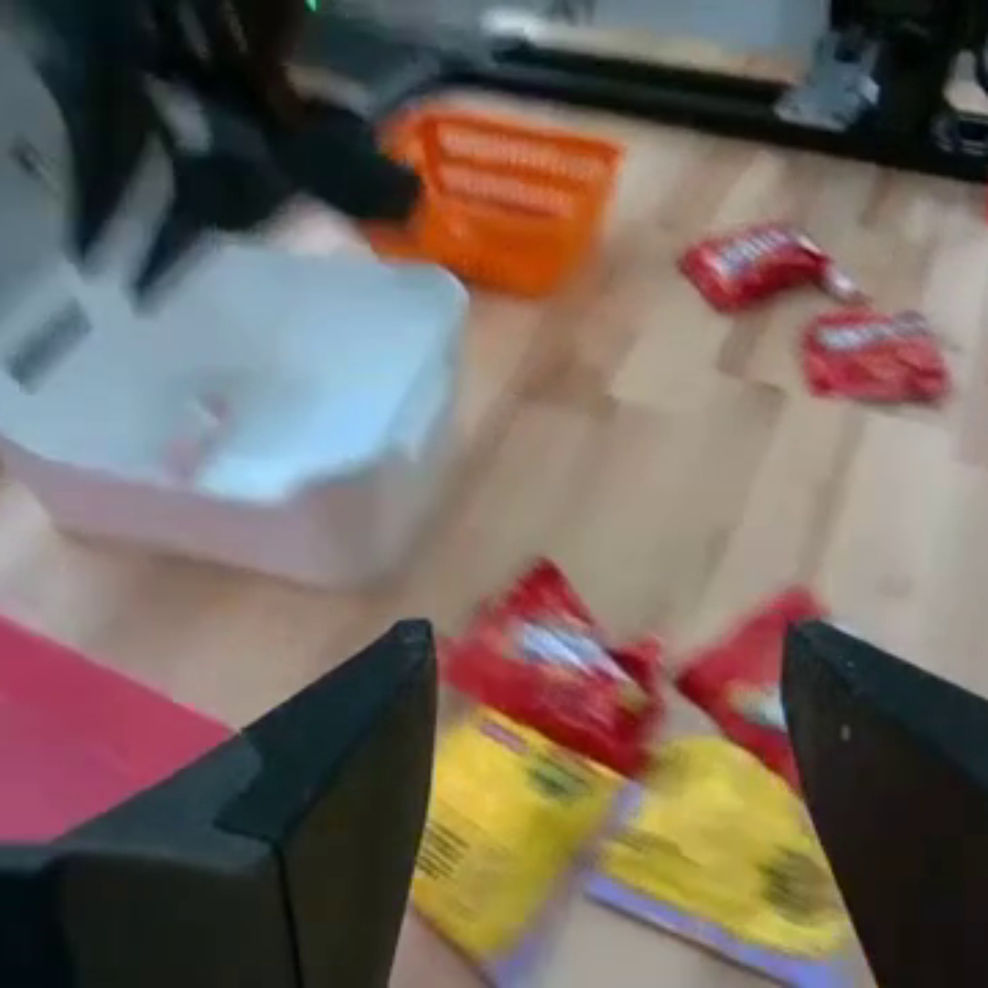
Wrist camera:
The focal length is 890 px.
Keeping the yellow packets seen at (731,860) visible while masking the red candy packets seen at (558,660), from which side of the image should a card slide in: right or left?
a: left
b: right
=> a
Scanning this photo from bottom to top, which do you reach first, the red candy packets seen at (558,660) or the yellow packets seen at (731,860)?
a: the yellow packets
b: the red candy packets
=> a
To line the red candy packets seen at (558,660) up horizontally with the yellow packets seen at (731,860) in the image, which way should it slide, left or right?
a: right
b: left
=> a
